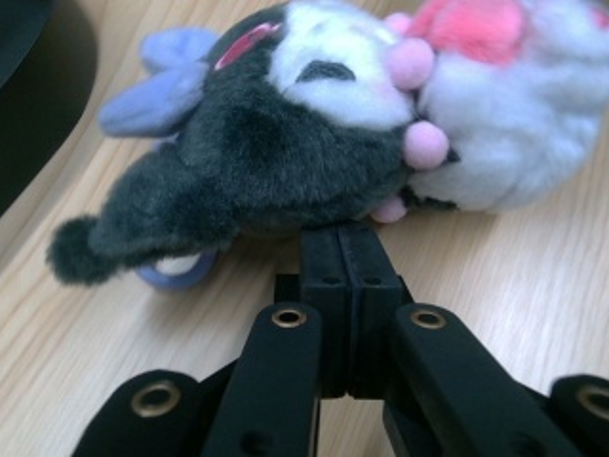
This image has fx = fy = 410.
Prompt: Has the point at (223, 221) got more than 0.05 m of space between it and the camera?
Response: Yes

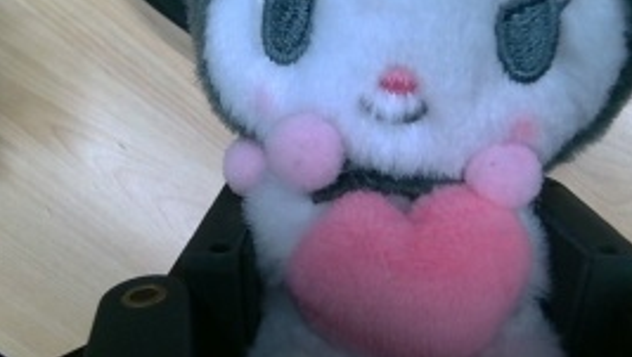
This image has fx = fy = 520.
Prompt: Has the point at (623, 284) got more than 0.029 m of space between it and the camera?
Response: Yes

